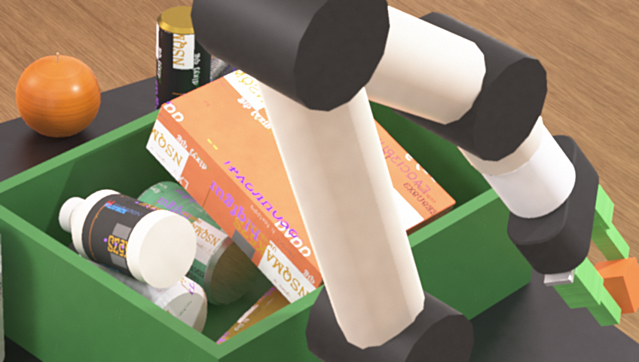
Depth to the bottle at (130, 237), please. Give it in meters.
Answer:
~1.66 meters
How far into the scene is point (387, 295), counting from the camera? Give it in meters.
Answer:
~1.40 meters
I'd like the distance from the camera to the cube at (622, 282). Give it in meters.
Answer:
~1.68 meters
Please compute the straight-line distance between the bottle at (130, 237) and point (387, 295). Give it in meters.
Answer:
~0.33 meters
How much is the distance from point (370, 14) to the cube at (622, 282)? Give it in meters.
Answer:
~0.53 meters
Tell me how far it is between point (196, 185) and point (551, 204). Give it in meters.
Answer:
~0.34 meters
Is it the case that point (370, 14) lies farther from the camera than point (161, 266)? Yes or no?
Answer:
no
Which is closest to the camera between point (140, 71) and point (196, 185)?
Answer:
point (196, 185)
